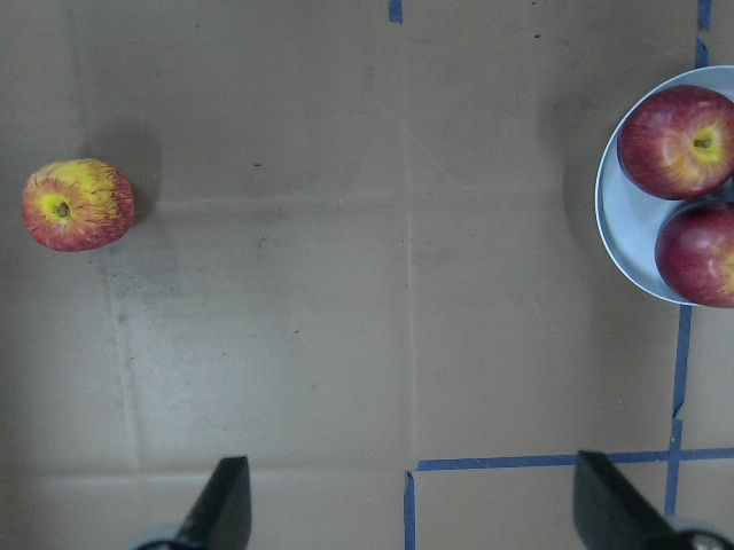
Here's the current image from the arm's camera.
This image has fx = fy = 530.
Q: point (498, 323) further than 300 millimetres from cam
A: Yep.
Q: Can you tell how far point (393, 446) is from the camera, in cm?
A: It's about 46.4 centimetres away.
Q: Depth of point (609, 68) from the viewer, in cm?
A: 40.6 centimetres from the camera.
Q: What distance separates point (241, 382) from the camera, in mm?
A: 453 millimetres or so.
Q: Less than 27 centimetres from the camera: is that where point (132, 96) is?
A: Nope.
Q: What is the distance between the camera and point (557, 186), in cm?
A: The depth is 42.3 centimetres.
